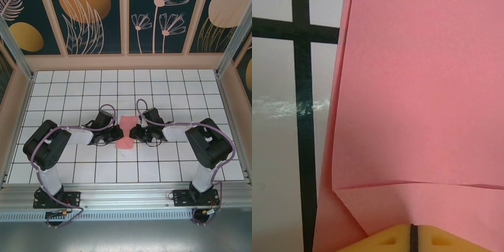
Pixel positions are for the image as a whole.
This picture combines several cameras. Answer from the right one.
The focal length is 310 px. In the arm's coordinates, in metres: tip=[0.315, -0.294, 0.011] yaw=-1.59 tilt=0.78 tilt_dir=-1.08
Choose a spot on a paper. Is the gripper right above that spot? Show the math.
Paper: at (465, 80)
Where the gripper would land: (407, 236)
Offset right in the picture ≈ 0.024 m
Offset up in the picture ≈ 0.048 m
Picture right, in the arm's axes = (cos(yaw), sin(yaw)) = (cos(-1.59), sin(-1.59)) = (-0.019, -1.000)
Picture up, in the arm's axes = (-sin(yaw), cos(yaw)) = (1.000, -0.019)
Move = offset right × picture right + offset up × picture up = 0.024 × (-0.019, -1.000) + 0.048 × (1.000, -0.019) = (0.048, -0.025) m
Target = tip + move = (0.315, -0.294) + (0.048, -0.025) = (0.363, -0.319) m
Length of the move = √(0.048² + (-0.025)²) = 0.054 m
Lined up (within 0.02 m)? 0.054 ≥ 0.02, so no
